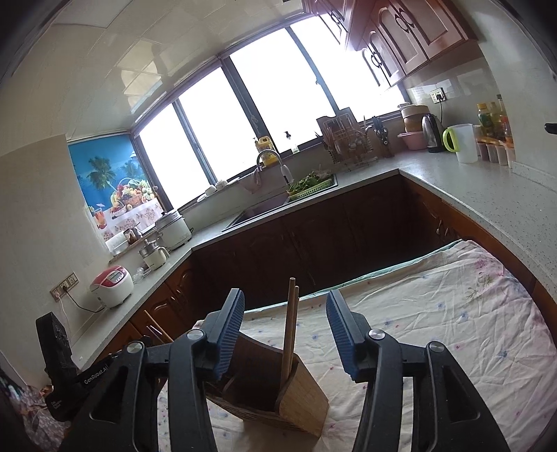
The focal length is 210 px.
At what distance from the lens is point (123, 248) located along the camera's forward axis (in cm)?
142.2

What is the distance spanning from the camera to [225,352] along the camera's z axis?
7.8cm

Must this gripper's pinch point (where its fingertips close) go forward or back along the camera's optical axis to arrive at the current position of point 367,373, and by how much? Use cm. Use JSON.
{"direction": "back", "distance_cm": 6.6}

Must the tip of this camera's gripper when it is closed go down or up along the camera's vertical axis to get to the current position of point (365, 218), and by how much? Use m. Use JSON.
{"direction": "up", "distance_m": 0.146}

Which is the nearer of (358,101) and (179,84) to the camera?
(358,101)

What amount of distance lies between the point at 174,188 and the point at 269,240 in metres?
1.51

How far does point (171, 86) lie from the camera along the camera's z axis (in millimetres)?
1570

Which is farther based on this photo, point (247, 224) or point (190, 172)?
point (190, 172)

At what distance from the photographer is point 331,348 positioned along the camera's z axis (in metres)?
0.34

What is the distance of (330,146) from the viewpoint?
1.34 m

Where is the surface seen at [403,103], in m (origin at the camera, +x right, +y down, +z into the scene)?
(0.955, -1.067, 1.243)

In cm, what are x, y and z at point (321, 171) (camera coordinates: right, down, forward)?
(27.9, -49.1, 149.9)

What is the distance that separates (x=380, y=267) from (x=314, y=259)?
427mm

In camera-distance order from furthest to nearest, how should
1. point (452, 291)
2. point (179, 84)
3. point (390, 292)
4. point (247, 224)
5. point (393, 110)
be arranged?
point (179, 84)
point (393, 110)
point (247, 224)
point (390, 292)
point (452, 291)

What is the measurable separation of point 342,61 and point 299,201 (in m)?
1.36

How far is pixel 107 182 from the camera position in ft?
4.84

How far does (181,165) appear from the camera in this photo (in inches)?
78.67

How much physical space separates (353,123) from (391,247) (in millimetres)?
864

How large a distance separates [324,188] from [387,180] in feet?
1.22

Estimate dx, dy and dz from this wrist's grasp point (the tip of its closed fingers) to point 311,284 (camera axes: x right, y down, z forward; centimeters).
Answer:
(18.8, 27.0, 126.8)

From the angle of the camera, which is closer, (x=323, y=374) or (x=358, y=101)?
(x=323, y=374)

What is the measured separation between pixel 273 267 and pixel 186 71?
2.03 m

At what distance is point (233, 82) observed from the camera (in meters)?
1.54

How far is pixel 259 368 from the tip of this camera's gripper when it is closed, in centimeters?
15.1

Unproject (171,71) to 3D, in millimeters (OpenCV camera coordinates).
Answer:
(-1026, -1540, 1323)

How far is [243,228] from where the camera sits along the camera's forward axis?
4.256 feet

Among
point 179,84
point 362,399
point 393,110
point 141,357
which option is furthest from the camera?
point 179,84
